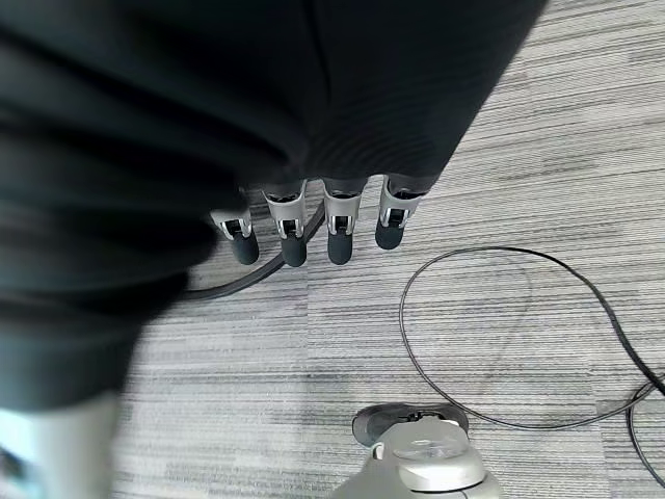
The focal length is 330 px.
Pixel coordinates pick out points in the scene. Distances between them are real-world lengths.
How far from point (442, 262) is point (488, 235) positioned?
94 mm

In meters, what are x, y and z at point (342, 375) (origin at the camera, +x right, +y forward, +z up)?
(0.048, 0.621, -0.208)

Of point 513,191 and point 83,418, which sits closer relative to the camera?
point 83,418

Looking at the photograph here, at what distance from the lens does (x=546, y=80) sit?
628 millimetres

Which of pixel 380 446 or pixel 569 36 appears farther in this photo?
pixel 569 36

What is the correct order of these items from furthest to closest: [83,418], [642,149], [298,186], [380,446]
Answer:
[642,149] → [380,446] → [83,418] → [298,186]

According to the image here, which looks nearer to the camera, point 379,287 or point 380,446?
point 380,446

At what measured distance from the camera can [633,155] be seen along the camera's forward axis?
556 millimetres

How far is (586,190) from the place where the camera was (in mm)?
567

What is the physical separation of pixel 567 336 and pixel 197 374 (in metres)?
0.70

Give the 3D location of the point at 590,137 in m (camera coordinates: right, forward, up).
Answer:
(0.487, 0.582, 0.227)

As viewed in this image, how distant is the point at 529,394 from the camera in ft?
1.75

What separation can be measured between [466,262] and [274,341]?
39.8 cm

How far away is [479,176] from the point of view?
24.56 inches

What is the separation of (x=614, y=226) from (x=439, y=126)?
67.3 centimetres

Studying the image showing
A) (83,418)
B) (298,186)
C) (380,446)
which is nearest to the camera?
(298,186)

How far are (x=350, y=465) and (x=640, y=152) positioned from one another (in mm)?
736

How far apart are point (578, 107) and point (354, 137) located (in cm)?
76.2

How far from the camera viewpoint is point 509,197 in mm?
600

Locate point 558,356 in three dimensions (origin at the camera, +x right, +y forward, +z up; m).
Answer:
(0.390, 0.532, -0.146)

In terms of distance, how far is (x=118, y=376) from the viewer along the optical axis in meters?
0.15

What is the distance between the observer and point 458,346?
57.3 cm

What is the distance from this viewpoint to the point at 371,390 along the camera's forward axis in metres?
0.60
